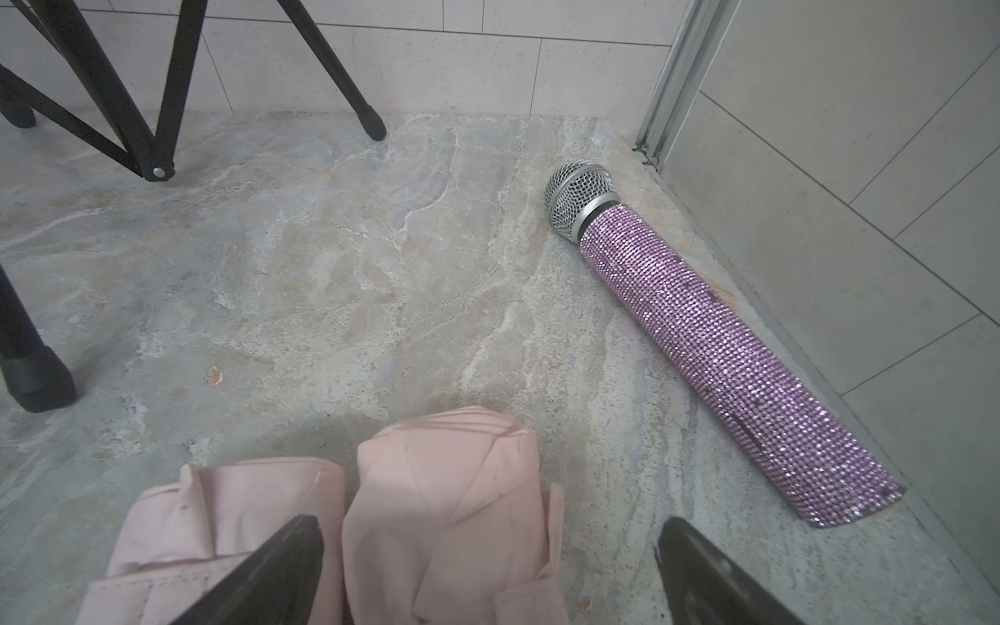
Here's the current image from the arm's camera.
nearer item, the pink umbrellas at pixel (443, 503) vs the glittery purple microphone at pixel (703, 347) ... pink umbrellas
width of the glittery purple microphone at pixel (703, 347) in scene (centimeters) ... 4
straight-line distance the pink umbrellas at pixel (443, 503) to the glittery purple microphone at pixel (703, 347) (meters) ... 0.15
